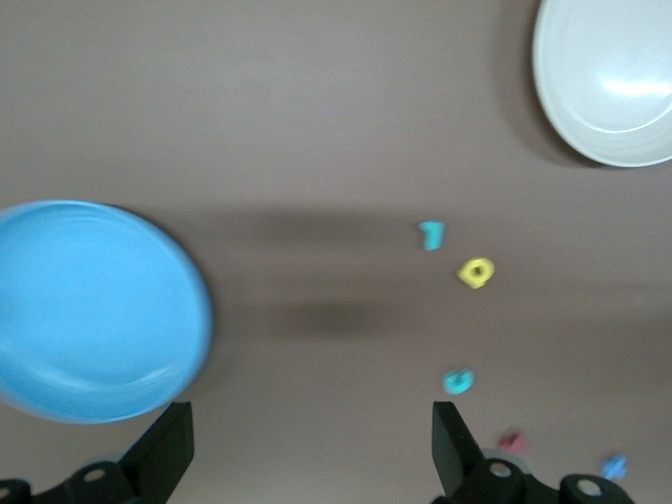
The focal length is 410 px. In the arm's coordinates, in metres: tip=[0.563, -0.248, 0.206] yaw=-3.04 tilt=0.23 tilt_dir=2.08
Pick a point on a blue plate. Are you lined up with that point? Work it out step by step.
Blue plate: at (89, 309)
Spot straight below the gripper: (305, 256)
Offset right in the picture ≈ -0.191 m
Offset up in the picture ≈ -0.036 m
Picture right, in the arm's axes = (cos(yaw), sin(yaw)) = (cos(-3.04), sin(-3.04)) = (-0.995, -0.101)
Picture up, in the arm's axes = (-sin(yaw), cos(yaw)) = (0.101, -0.995)
Move = offset right × picture right + offset up × picture up = -0.191 × (-0.995, -0.101) + (-0.036) × (0.101, -0.995) = (0.186, 0.055) m
Target = tip + move = (0.563, -0.248) + (0.186, 0.055) = (0.749, -0.193) m
Length of the move = √(0.186² + 0.055²) = 0.194 m
Lined up (within 0.02 m)? 0.194 ≥ 0.02, so no
